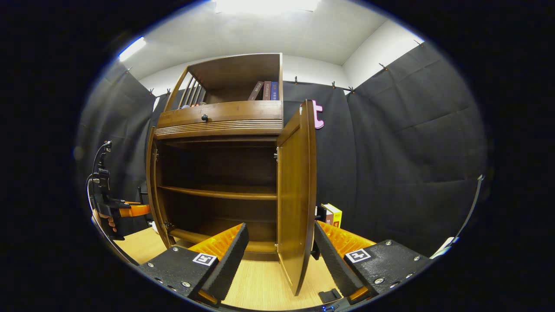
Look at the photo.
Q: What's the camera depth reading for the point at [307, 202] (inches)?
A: Approx. 6.7 inches.
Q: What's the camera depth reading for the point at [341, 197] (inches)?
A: Approx. 36.2 inches.
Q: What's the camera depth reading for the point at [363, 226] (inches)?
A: Approx. 30.4 inches.
